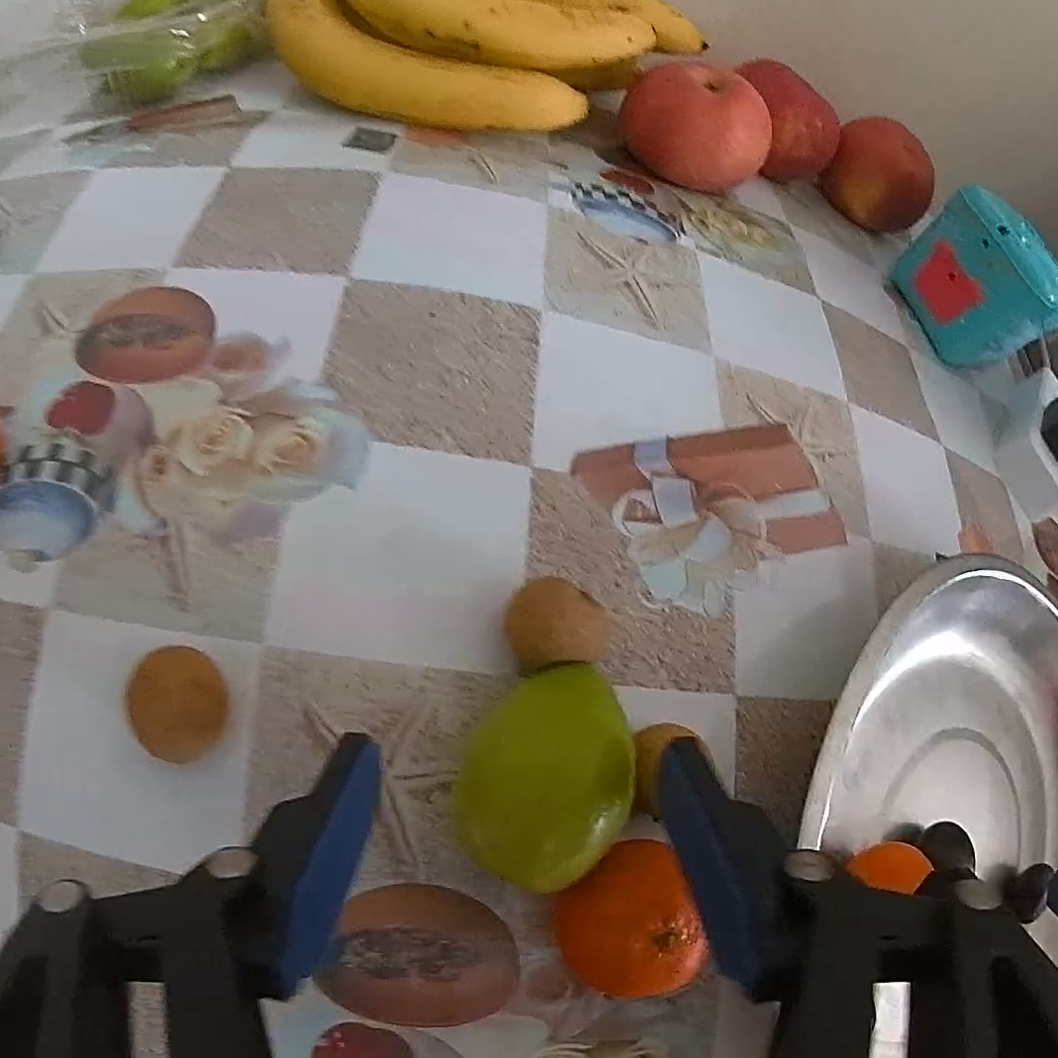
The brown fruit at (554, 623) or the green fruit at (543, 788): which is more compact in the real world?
The brown fruit
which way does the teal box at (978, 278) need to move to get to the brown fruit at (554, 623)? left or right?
Left
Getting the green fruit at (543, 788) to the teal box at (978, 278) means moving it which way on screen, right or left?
Right
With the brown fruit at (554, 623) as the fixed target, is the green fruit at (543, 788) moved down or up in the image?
Up
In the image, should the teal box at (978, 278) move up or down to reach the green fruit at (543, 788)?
Down
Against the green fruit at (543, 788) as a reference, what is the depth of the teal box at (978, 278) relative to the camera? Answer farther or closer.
Farther
